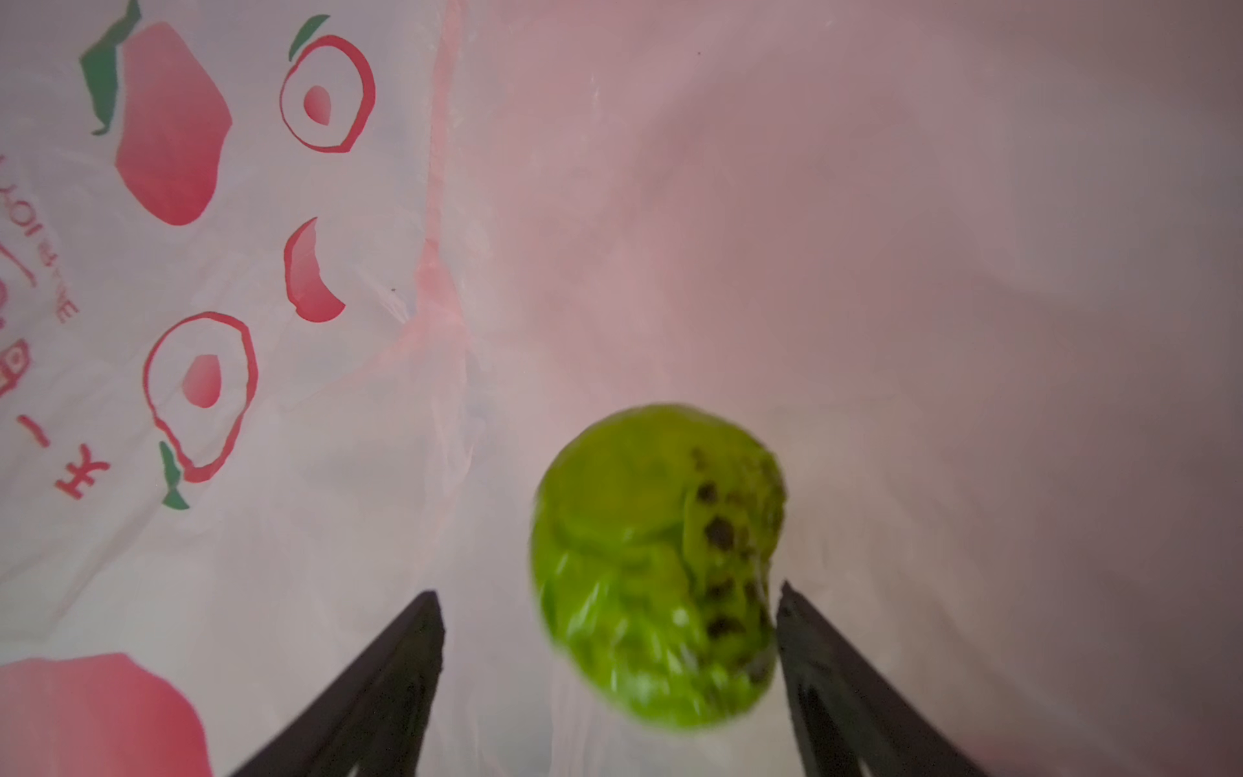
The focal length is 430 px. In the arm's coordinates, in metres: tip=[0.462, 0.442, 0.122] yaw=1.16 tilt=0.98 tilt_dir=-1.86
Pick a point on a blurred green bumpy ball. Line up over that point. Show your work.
Blurred green bumpy ball: pixel (656, 565)
Where the gripper would land: (600, 615)
Gap right in the image: about 0.004 m
Gap up in the image: about 0.013 m
Image right, in the arm's axes = (cos(yaw), sin(yaw)) = (cos(1.16), sin(1.16)) = (0.399, 0.917)
Image up, in the arm's axes = (-sin(yaw), cos(yaw)) = (-0.917, 0.399)
Move = gap right * image right + gap up * image up = 0.004 * (0.399, 0.917) + 0.013 * (-0.917, 0.399) = (-0.010, 0.009) m
New position = tip + move = (0.462, 0.442) + (-0.010, 0.009) = (0.452, 0.451) m
Length of the move = sqrt((-0.010)^2 + 0.009^2) = 0.013 m
Lined up already (within 0.02 m)? 0.013 < 0.02, so yes
